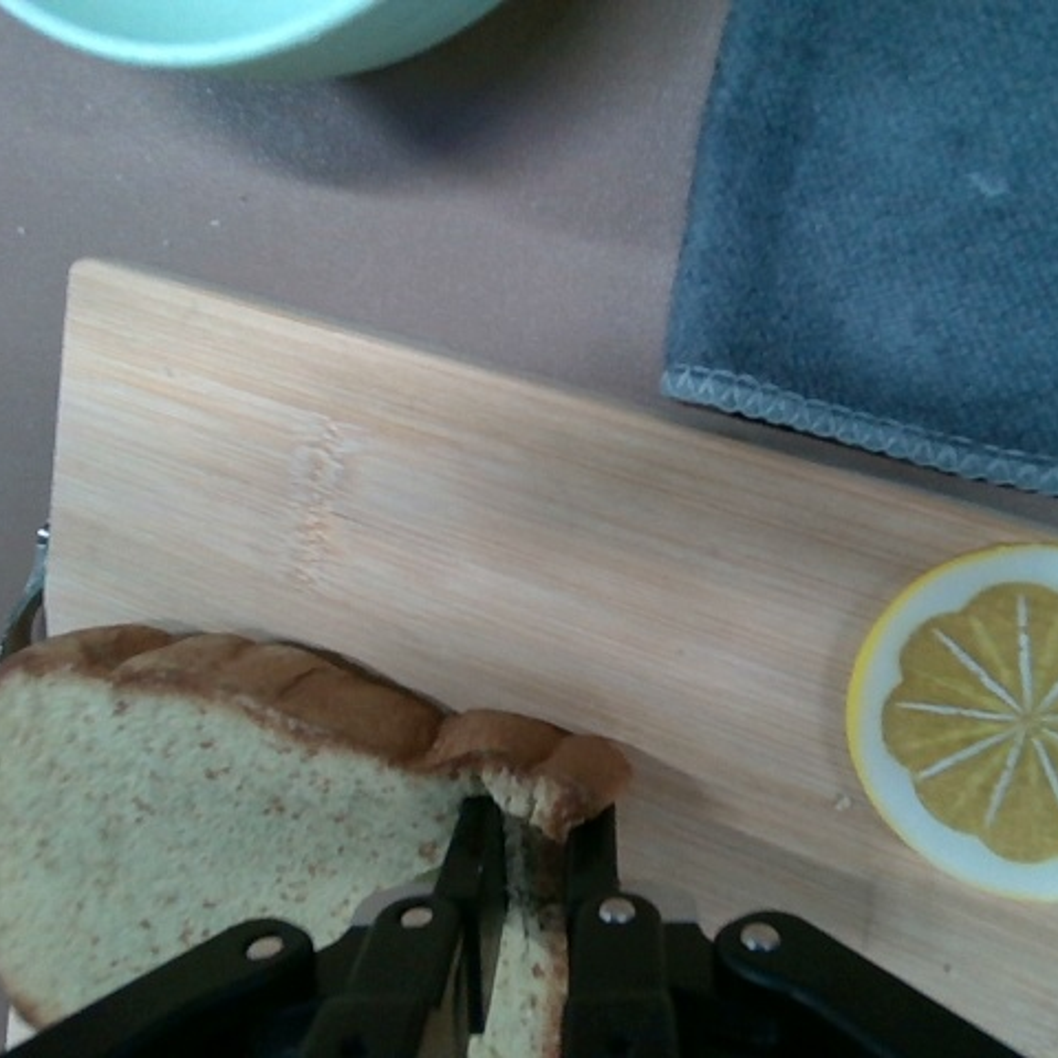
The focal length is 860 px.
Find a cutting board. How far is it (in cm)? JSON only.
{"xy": [583, 563], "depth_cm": 15.7}
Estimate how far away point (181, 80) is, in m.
0.18
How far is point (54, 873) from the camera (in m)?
0.18
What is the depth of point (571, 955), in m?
0.11
